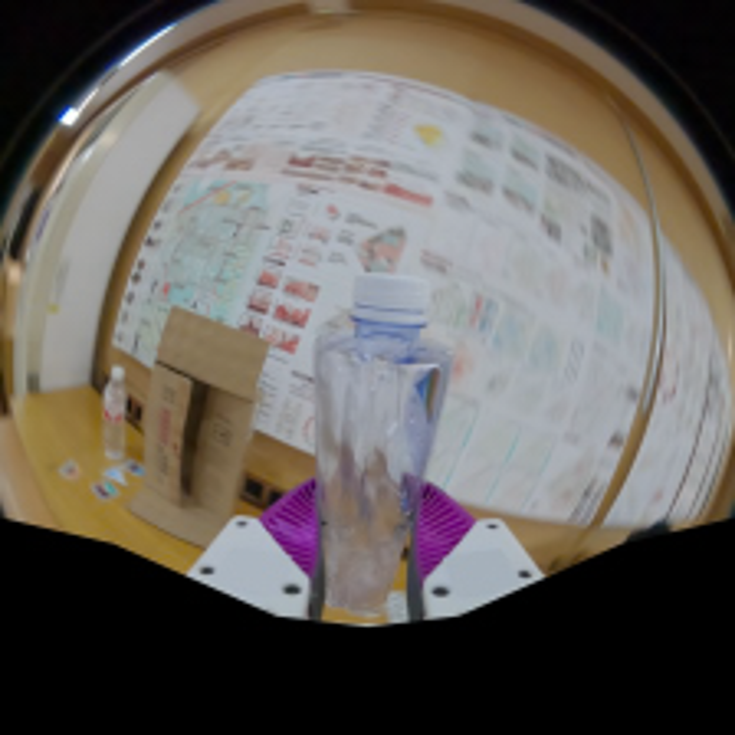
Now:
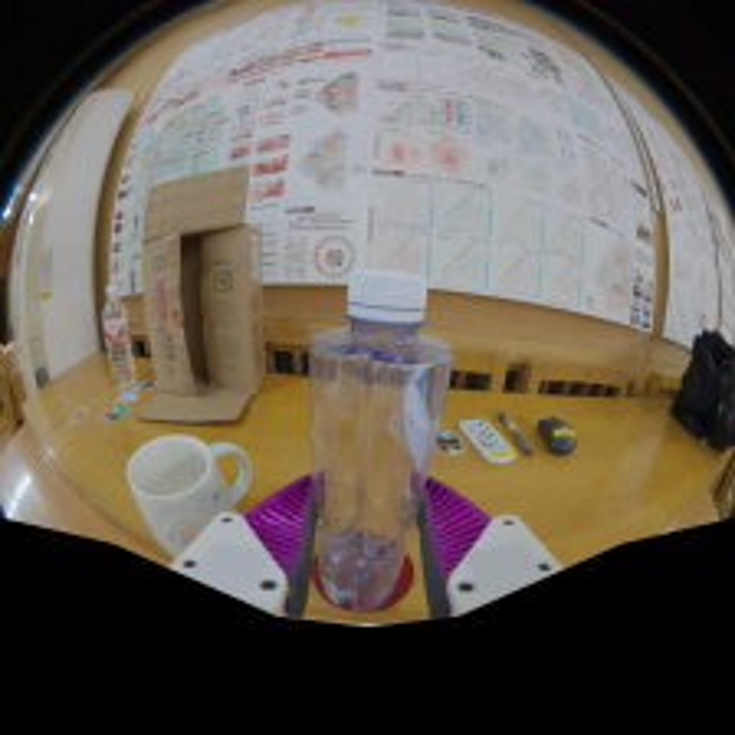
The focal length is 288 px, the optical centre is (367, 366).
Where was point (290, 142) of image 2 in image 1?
[317, 297]
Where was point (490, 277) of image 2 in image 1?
[450, 481]
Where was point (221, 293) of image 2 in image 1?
[218, 443]
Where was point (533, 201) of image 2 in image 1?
[515, 421]
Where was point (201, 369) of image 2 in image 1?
[186, 481]
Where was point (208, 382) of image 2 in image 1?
[190, 494]
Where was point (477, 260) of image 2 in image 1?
[443, 467]
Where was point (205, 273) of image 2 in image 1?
[207, 417]
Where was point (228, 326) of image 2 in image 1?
[217, 469]
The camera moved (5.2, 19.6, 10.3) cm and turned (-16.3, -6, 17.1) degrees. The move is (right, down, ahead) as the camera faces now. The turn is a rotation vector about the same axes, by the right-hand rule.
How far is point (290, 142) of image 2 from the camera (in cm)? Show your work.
In image 1: (317, 297)
Lens distortion: too large to triangulate
Depth ≈ 45.8 cm
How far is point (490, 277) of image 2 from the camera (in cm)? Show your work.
In image 1: (450, 481)
Lens distortion: too large to triangulate
Depth ≈ 52.3 cm
